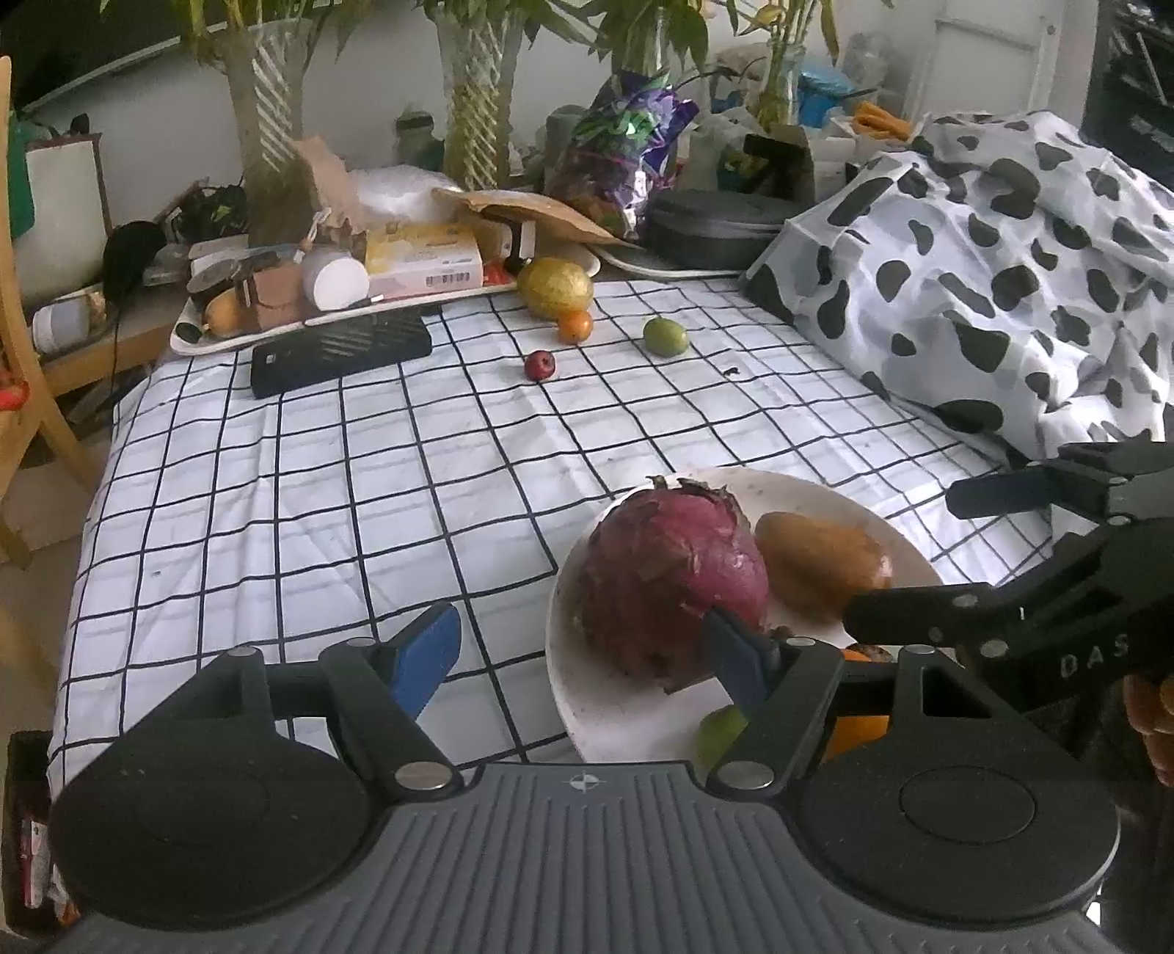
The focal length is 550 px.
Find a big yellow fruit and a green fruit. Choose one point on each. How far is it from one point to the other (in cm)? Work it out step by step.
Big yellow fruit: pixel (552, 286), depth ≈ 42.5 cm
Green fruit: pixel (666, 339), depth ≈ 41.6 cm
Offset across the image ≈ 10.3 cm
Depth offset = 42.5 - 41.6 = 0.9 cm
Distance = √(offset across the image² + depth offset²) = √(10.3² + 0.9²) = 10.3 cm
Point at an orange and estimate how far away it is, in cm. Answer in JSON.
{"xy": [577, 326], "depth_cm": 42.0}
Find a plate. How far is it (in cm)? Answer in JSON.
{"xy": [617, 717], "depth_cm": 20.1}
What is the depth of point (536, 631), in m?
0.243
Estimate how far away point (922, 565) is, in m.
0.243
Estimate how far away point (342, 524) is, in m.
0.278
